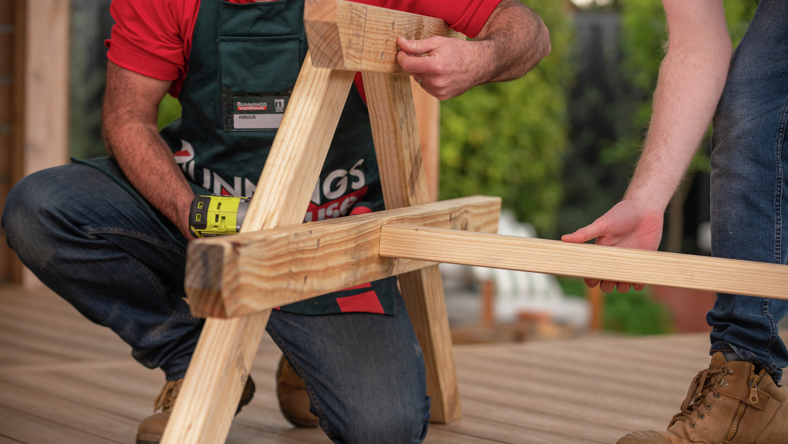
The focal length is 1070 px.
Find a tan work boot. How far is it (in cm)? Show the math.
Position in the image: (293, 397)
Edge pixels: (279, 359), (305, 427)
Apparent size = √((305 − 279)² + (427 − 359)²) = 73 px
Physical size ≈ 14.3 cm
Distance from the camera = focal length × physical size / apparent size = 1070 × 14.3 / 73 = 209.6 cm
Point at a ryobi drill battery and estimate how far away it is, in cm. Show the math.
Position in the image: (217, 214)
Edge pixels: (189, 221), (248, 207)
Apparent size = √((248 − 189)² + (221 − 207)²) = 61 px
Physical size ≈ 9.9 cm
Distance from the camera = focal length × physical size / apparent size = 1070 × 9.9 / 61 = 173.7 cm
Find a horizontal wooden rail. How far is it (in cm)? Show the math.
Position in the image: (313, 257)
Edge pixels: (188, 288), (499, 210)
Apparent size = √((499 − 188)² + (288 − 210)²) = 321 px
Physical size ≈ 44.9 cm
Distance from the camera = focal length × physical size / apparent size = 1070 × 44.9 / 321 = 149.7 cm
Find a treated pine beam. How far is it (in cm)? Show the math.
Position in the image: (414, 193)
Edge pixels: (383, 75), (449, 420)
Apparent size = √((449 − 383)² + (420 − 75)²) = 351 px
Physical size ≈ 63.1 cm
Distance from the camera = focal length × physical size / apparent size = 1070 × 63.1 / 351 = 192.4 cm
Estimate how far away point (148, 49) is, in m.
1.974
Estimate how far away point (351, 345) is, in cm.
194.8
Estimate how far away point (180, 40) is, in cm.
200.5
